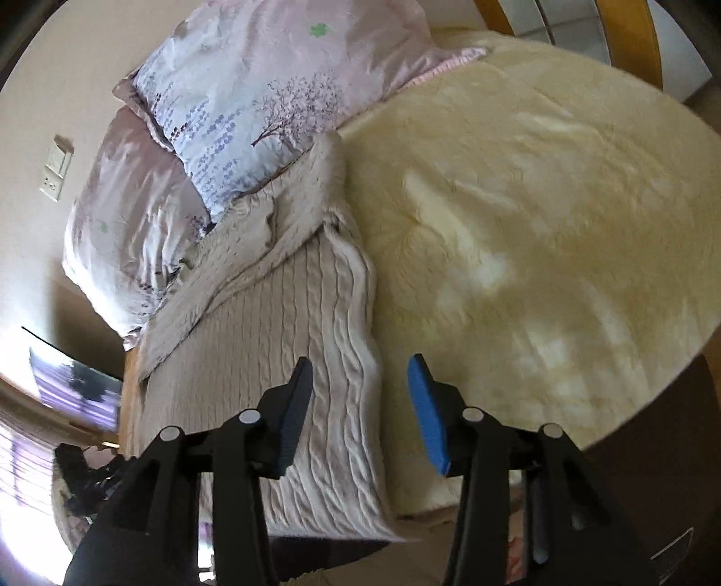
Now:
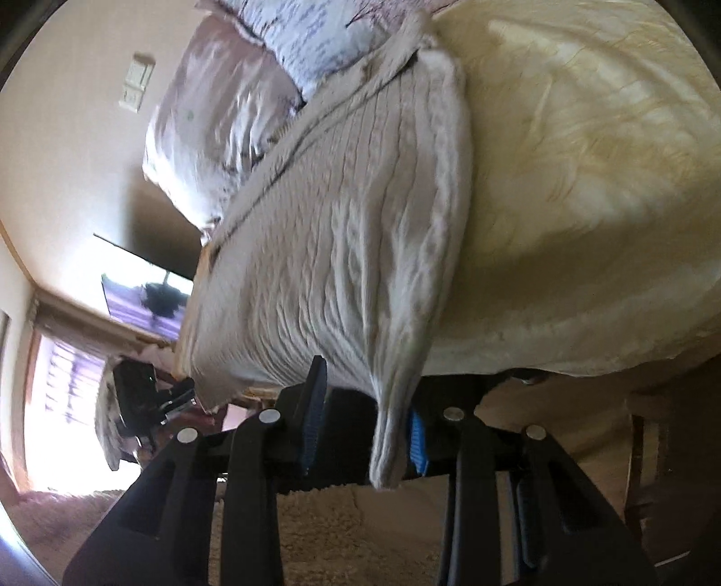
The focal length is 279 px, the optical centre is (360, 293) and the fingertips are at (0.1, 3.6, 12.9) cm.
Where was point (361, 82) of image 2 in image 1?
[266, 247]
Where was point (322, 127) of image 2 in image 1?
[231, 290]
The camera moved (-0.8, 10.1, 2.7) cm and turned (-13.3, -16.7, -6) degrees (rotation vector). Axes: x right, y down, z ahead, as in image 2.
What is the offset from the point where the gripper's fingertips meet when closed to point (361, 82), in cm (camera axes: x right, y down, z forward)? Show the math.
Same point in image 1: (266, 247)
Lens distortion: too large to triangulate
Depth ≈ 22.0 cm
Right of the camera ≈ 0.0 cm
Down from the camera ≈ -21.1 cm
From the fingertips = (right, down, depth) - fingertips = (0.0, -21.1, 22.0) - (0.1, 3.6, 12.9) = (-0.1, -24.7, 9.1) cm
Between the fingers? no
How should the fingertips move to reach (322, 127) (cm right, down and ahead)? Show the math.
Same point in image 1: (231, 290)
Lens distortion: too large to triangulate
Depth ≈ 26.9 cm
Right of the camera ≈ -4.3 cm
Down from the camera ≈ -18.5 cm
From the fingertips = (right, down, depth) - fingertips = (-4.3, -18.5, 26.9) - (0.1, 3.6, 12.9) = (-4.4, -22.1, 14.0) cm
Between the fingers? no
